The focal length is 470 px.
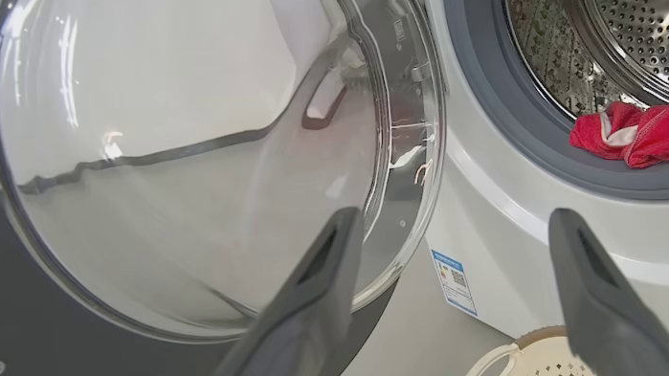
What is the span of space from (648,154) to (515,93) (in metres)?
0.15

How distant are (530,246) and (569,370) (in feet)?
0.46

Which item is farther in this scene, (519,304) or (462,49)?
(519,304)

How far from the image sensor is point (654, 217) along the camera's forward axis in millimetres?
364

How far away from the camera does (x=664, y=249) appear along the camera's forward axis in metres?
0.37

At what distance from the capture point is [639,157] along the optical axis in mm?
374

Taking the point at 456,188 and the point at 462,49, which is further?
the point at 456,188

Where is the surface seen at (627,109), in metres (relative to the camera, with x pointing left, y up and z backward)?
(-0.295, 0.078, -0.421)

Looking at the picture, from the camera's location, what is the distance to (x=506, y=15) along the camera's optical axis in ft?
1.52

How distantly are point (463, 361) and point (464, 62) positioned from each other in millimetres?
435

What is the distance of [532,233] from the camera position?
0.48m

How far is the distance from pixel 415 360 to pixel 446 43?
18.47 inches

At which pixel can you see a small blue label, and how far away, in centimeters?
[452,280], 68.2 centimeters

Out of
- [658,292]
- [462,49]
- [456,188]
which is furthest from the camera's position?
[456,188]

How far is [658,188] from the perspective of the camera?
0.34 m

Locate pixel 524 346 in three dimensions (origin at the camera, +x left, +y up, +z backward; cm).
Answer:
(-19.8, -16.8, -47.6)

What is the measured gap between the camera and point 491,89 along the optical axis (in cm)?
45.1

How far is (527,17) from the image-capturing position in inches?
22.94
